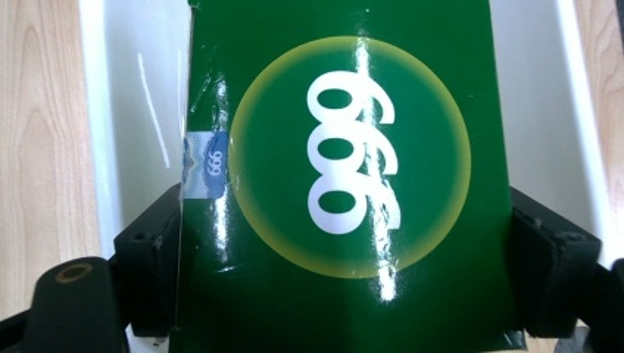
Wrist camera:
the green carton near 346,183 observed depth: 3.0 inches
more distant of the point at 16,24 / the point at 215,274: the point at 16,24
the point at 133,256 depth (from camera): 2.5 inches
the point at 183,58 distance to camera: 9.2 inches
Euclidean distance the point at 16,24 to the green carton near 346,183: 11.1 inches
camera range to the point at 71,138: 8.7 inches
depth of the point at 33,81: 8.7 inches
